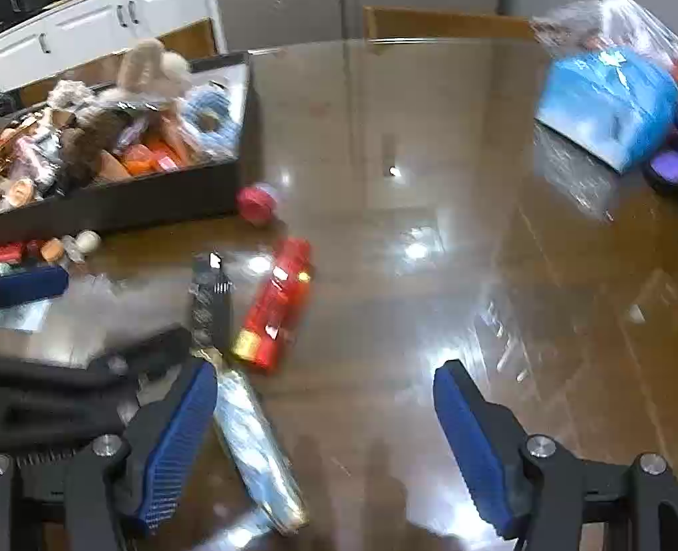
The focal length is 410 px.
What's the camera depth reading for the spot at pixel (180, 268)? [millimetres] No need to be exact. Number only. Answer: 247
Checking: how far is the spot at pixel (345, 228) from the spot at pixel (647, 387)? [millimetres] No need to be exact. Number only. Answer: 209
What's the range from the camera to the spot at pixel (219, 411)? [millimetres] No need to be exact. Number only. Answer: 174
How far away does the spot at pixel (458, 526) sit from the point where this was shot? [millimetres] No need to be exact. Number only. Answer: 148
What distance is the spot at pixel (345, 228) from the camera at? [millimetres] No need to be exact. Number only. Answer: 259
